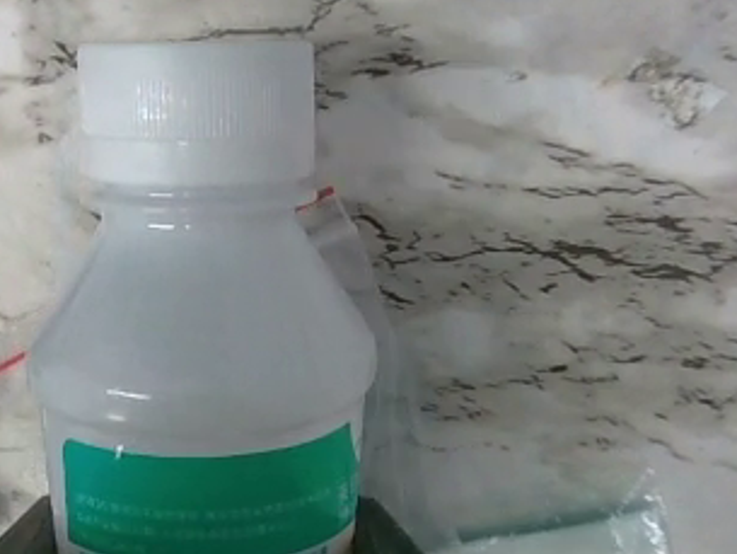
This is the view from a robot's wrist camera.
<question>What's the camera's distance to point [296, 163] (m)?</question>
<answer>It's 0.115 m away.</answer>
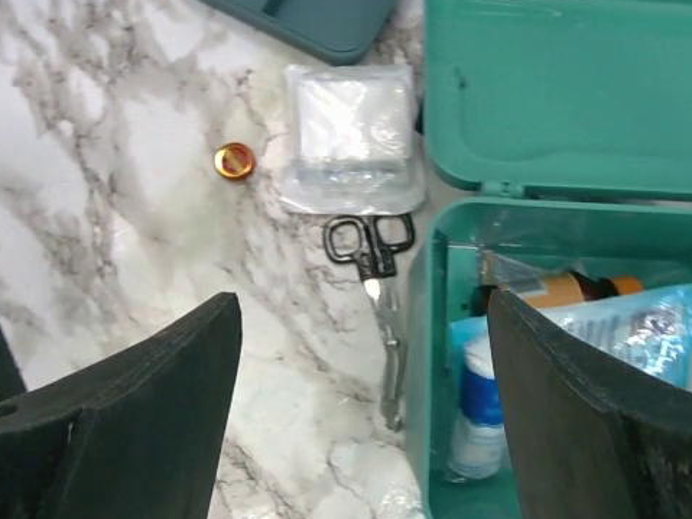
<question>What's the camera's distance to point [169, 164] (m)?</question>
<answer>It's 0.397 m away.</answer>
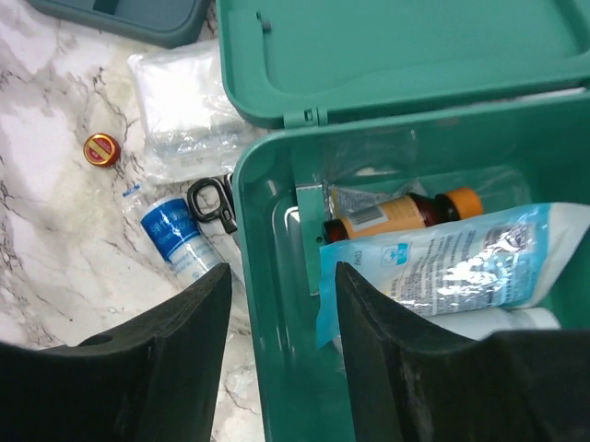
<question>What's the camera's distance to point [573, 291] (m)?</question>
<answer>It's 0.247 m away.</answer>
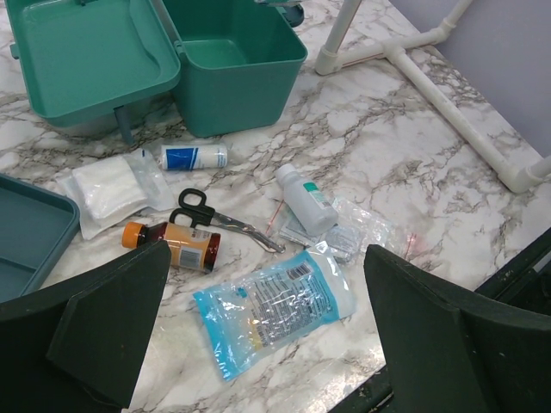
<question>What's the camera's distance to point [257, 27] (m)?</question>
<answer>It's 0.520 m away.</answer>
